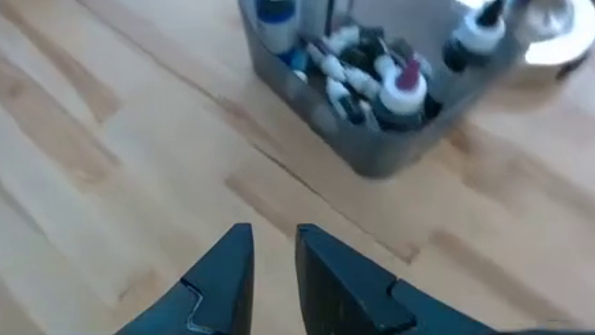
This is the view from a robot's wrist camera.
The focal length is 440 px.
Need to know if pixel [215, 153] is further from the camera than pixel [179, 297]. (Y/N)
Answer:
Y
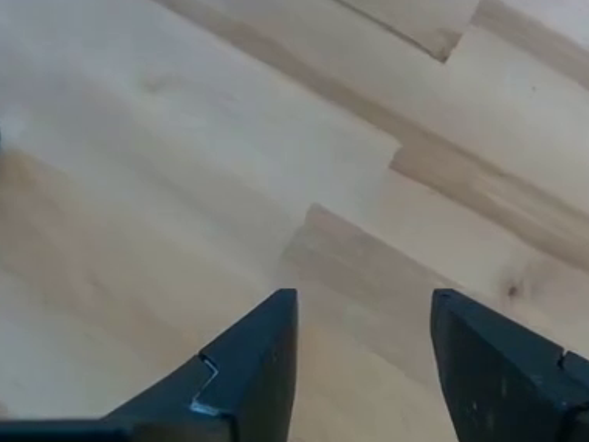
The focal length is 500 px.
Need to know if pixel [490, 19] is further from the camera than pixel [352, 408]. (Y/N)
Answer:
Y
